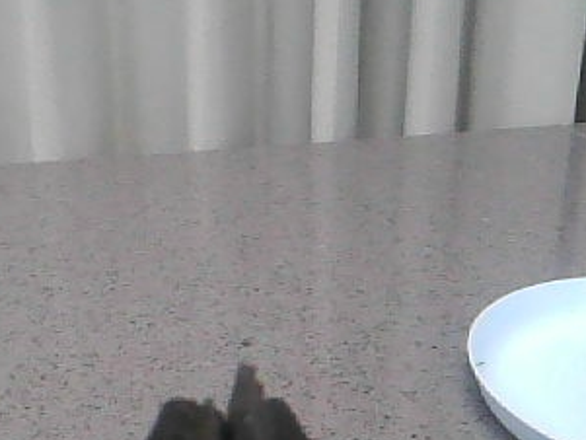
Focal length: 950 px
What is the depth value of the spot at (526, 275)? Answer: About 58.2 cm.
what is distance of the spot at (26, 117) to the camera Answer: About 78.0 cm.
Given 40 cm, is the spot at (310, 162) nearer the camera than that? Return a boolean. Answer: False
